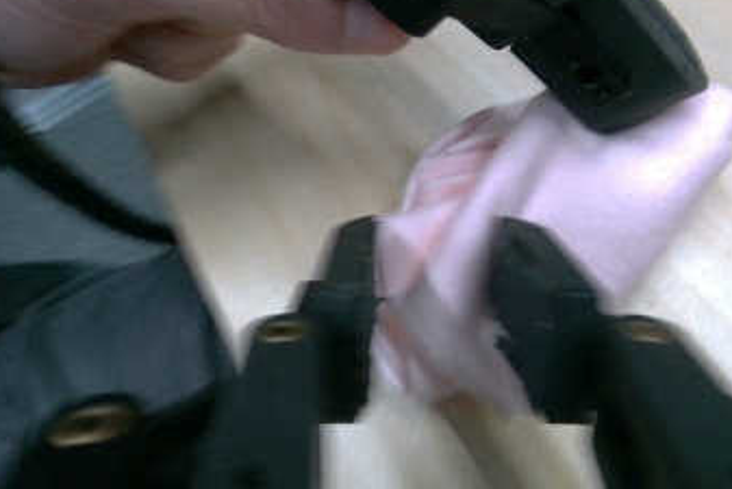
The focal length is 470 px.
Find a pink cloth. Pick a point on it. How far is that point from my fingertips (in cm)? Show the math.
Where the fingertips would meet: at (434, 255), depth ≈ 11.2 cm
Pink cloth: at (609, 190), depth ≈ 9.7 cm
Ahead = object depth − fingertip depth = 9.7 − 11.2 = -1.5 cm
Right of the fingertips ≈ 3.5 cm
Down from the fingertips ≈ -1.4 cm
Total distance = √(ahead² + right² + down²) = √((-1.5)² + 3.5² + (-1.4)²) = 4.1 cm
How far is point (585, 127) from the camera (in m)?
0.099
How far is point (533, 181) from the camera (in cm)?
9.6
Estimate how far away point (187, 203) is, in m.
0.160
